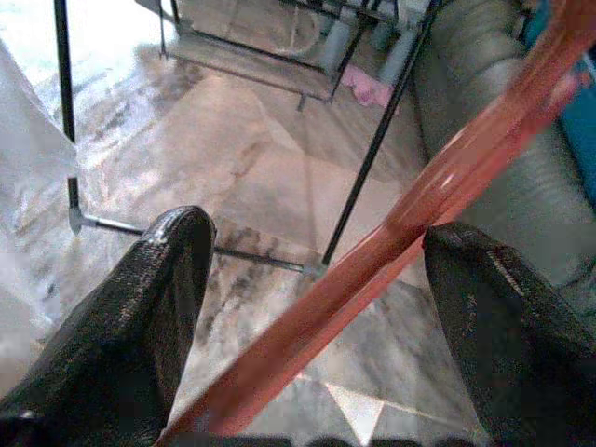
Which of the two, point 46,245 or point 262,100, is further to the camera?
point 262,100

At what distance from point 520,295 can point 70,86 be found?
807mm

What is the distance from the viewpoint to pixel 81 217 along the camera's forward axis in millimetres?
827

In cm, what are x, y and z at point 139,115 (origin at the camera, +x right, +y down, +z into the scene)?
(-43.4, -28.3, 102.4)

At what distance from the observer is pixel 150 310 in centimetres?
6.0

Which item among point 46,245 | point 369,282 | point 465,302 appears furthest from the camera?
point 46,245

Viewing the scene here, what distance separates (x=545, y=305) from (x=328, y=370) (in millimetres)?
807

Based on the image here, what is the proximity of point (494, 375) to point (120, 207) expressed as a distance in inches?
36.17

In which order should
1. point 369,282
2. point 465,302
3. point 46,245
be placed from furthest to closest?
point 46,245
point 369,282
point 465,302

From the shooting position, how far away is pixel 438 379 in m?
0.861

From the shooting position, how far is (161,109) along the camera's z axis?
1.058 m

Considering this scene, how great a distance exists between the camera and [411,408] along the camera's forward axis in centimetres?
81.1

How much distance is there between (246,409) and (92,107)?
3.593 feet

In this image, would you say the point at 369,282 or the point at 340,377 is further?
the point at 340,377

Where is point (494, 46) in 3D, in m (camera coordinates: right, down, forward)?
(0.451, -0.402, 0.868)

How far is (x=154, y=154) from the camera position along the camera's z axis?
0.973 metres

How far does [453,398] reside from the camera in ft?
2.776

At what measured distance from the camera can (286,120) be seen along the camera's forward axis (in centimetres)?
117.3

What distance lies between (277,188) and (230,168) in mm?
137

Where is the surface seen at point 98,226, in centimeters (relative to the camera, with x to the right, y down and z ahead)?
(-44.2, 1.5, 83.1)

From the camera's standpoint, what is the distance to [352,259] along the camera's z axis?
0.348 ft

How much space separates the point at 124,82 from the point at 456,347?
119.9 cm
